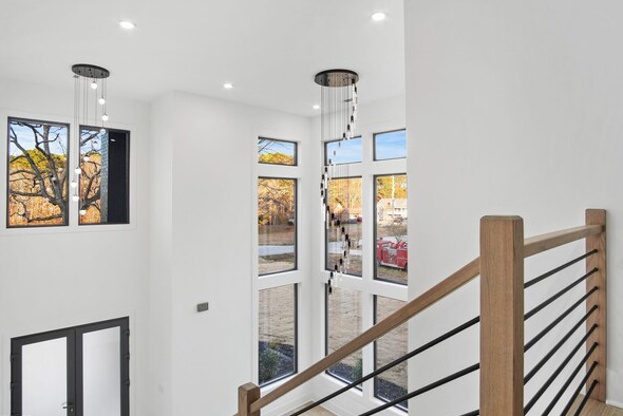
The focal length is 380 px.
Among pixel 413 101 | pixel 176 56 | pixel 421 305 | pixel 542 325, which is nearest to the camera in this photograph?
pixel 421 305

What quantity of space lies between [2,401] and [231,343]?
2.58 metres

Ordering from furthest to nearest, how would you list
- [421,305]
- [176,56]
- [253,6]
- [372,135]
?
[372,135], [176,56], [253,6], [421,305]

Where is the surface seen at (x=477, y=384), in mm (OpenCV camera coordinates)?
(840, 895, 1936)

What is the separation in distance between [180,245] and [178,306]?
0.77m

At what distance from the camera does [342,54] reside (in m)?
3.63

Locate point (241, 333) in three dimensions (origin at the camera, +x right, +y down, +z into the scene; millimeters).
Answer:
(-1003, 1784, 5379)

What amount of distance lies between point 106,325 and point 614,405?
5.09 m

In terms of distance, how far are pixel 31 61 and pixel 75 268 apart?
2.35 metres

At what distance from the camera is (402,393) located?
5206 millimetres

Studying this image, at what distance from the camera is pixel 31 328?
4.26 m

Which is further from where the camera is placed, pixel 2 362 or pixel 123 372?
pixel 123 372

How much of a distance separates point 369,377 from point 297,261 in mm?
4891

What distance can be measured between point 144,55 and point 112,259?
2.66m

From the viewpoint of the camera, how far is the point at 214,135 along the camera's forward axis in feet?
16.8

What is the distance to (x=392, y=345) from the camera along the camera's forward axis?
5329 millimetres

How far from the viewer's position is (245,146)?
17.9 feet

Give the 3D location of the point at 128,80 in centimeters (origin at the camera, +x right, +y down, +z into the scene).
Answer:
(-208, -144, 430)

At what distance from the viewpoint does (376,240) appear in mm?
5617

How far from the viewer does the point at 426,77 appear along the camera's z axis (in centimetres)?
216

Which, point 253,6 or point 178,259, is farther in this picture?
point 178,259

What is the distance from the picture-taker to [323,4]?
2.73 m
